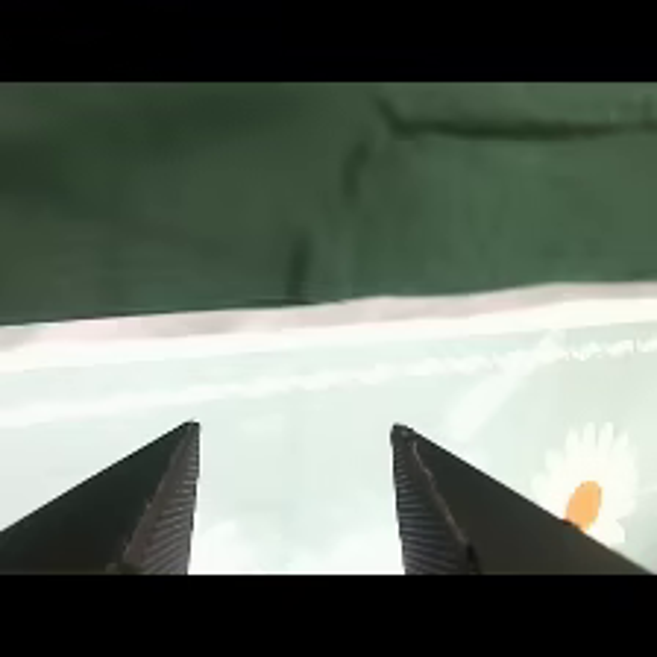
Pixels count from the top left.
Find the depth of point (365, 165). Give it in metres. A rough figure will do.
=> I'd say 0.36 m.
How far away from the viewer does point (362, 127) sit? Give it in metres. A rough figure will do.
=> About 0.35 m.
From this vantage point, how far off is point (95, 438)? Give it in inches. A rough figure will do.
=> That's 12 in.
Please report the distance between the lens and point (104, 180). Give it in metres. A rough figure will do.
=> I'd say 0.29 m.
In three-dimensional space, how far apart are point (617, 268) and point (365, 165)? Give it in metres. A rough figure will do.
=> roughly 0.22 m
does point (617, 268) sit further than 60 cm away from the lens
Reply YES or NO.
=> NO
